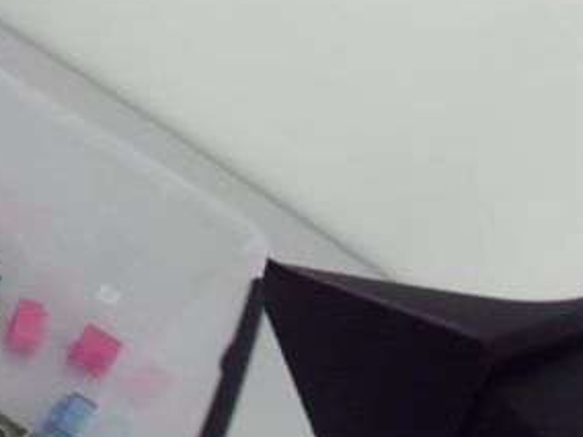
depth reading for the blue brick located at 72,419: 27.1 cm.
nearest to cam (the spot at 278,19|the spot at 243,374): The spot at 243,374.
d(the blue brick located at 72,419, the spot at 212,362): 14.2 cm.
